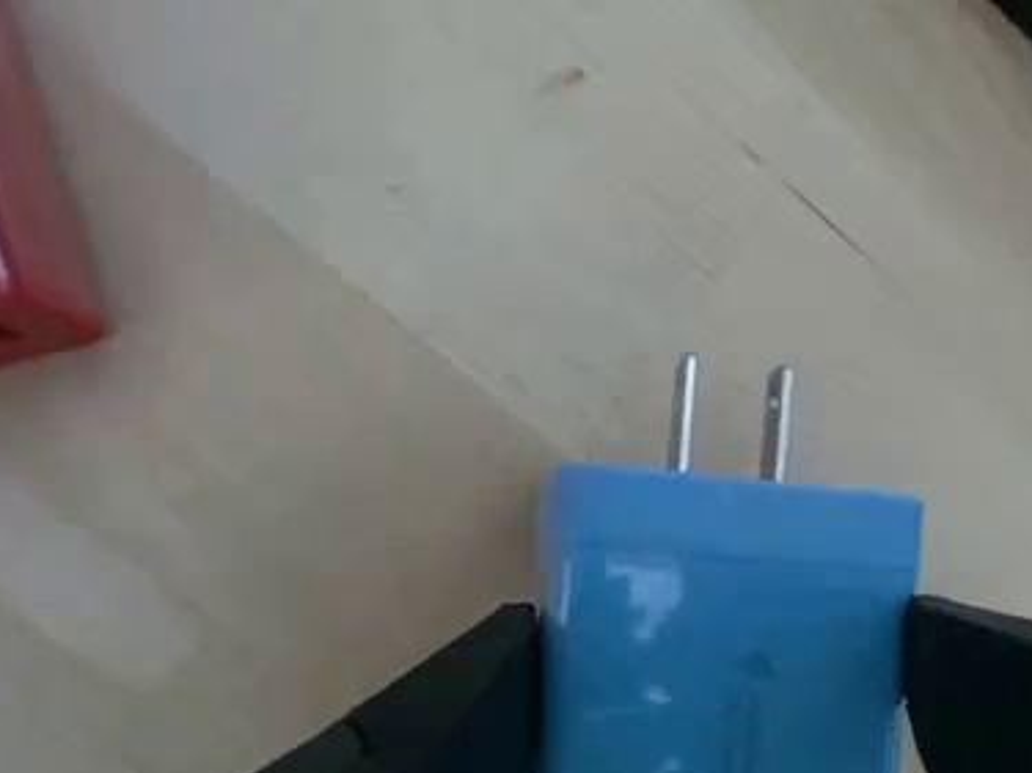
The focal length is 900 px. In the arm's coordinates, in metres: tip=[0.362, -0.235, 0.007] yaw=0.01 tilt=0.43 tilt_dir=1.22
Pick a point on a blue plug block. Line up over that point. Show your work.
Blue plug block: at (719, 691)
Going straight down, the gripper lands at: (730, 643)
Gap right in the image ≈ -0.004 m
Gap up in the image ≈ -0.004 m
Image right, in the arm's axes = (cos(yaw), sin(yaw)) = (cos(0.01), sin(0.01)) = (1.000, 0.010)
Image up, in the arm's axes = (-sin(yaw), cos(yaw)) = (-0.010, 1.000)
Move = gap right × image right + gap up × image up = -0.004 × (1.000, 0.010) + (-0.004) × (-0.010, 1.000) = (-0.004, -0.004) m
New position = tip + move = (0.362, -0.235) + (-0.004, -0.004) = (0.358, -0.239) m
Length of the move = √((-0.004)² + (-0.004)²) = 0.006 m
Lined up before moving (within 0.02 m)? 0.006 < 0.02, so yes
